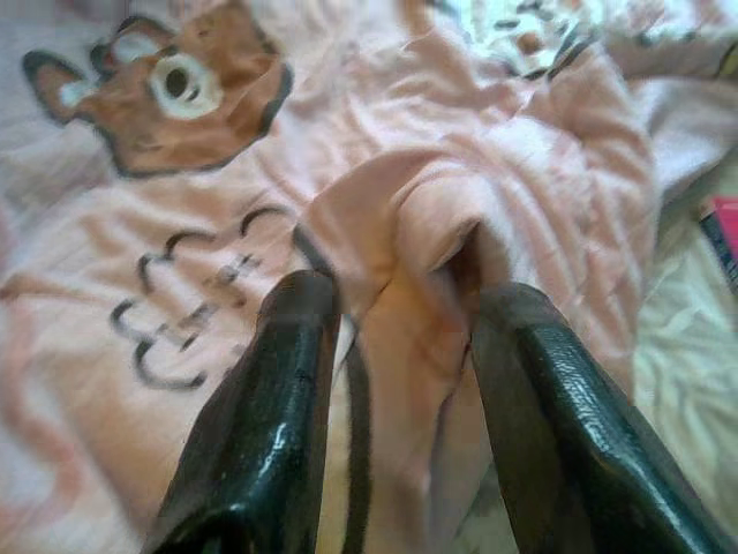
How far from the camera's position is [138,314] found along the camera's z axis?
0.24 meters

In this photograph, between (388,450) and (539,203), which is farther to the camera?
(539,203)

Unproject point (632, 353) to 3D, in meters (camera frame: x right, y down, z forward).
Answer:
(0.143, 0.040, 0.250)

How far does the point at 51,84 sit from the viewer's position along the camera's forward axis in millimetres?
303

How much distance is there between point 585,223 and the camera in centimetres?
26.4

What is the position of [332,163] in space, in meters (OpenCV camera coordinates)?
(-0.025, -0.080, 0.316)

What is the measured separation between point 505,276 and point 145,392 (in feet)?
0.54

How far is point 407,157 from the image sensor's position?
0.716 feet

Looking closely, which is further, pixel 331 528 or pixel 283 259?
pixel 283 259

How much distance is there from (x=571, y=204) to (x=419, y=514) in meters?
0.19

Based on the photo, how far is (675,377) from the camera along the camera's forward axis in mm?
271

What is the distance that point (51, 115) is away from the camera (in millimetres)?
285

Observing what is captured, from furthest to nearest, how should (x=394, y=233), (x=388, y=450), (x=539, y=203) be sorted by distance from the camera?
(x=539, y=203)
(x=394, y=233)
(x=388, y=450)

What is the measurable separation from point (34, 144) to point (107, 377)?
155 mm

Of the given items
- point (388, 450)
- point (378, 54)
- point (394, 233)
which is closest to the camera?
point (388, 450)

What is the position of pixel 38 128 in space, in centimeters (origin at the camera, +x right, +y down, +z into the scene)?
(-19.6, -9.0, 27.4)

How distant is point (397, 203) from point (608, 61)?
0.21 m

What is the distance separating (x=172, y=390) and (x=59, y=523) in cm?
6.2

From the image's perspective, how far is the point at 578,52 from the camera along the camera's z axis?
32.0 centimetres

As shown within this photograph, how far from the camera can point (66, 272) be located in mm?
238

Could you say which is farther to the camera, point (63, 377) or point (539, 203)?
point (539, 203)

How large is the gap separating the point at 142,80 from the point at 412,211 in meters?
0.27

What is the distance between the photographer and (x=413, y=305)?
204 millimetres
